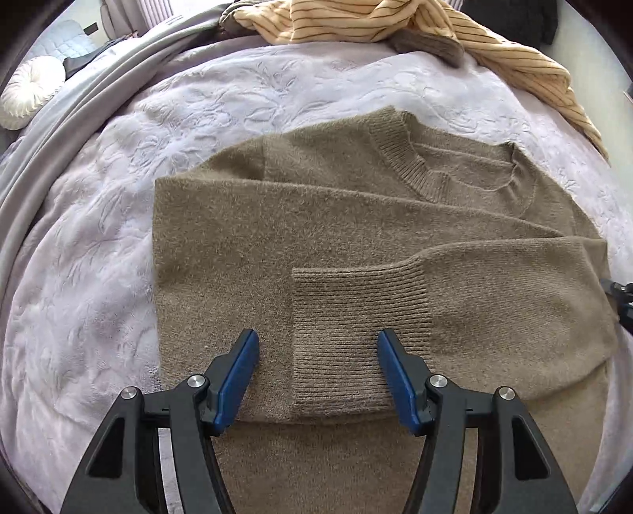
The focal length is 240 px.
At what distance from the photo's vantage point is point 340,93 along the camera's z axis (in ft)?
0.648

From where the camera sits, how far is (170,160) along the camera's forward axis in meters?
0.184

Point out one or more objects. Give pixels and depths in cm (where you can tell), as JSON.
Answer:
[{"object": "pale embossed bedspread", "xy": [98, 237]}, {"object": "tan striped garment", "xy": [395, 23]}, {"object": "brown sweater", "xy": [355, 237], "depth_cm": 14.7}, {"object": "grey blanket", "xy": [59, 137]}, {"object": "round white cushion", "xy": [27, 90]}]

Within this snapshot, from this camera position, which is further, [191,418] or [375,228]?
[375,228]

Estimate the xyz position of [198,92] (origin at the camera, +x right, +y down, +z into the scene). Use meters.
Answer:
(-0.145, -0.217, 0.212)

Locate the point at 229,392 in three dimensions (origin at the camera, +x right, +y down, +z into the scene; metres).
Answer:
(-0.032, 0.045, 0.078)

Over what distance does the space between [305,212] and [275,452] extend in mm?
149

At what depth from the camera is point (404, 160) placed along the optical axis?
162 millimetres

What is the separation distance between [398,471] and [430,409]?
8.9 centimetres

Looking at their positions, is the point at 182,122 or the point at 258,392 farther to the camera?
the point at 182,122

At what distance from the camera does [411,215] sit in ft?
0.496

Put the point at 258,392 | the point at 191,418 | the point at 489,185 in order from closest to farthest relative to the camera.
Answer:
the point at 191,418 → the point at 258,392 → the point at 489,185

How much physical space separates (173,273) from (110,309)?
68 mm

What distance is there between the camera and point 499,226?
5.83 inches

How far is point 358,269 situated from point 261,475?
5.61 inches

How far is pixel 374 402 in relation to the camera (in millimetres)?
113

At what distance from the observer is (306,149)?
157 mm

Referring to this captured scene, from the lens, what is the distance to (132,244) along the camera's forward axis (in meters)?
0.149
